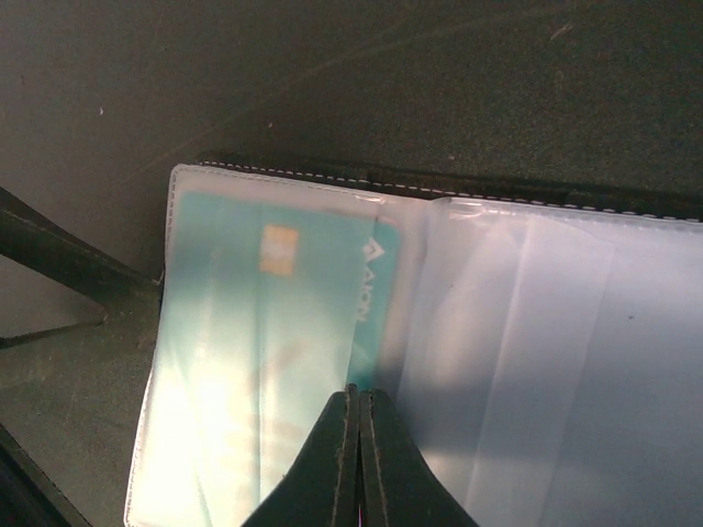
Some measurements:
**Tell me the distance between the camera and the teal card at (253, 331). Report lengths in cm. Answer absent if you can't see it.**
Approx. 10.1 cm

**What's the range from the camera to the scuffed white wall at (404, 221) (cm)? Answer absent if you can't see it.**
absent

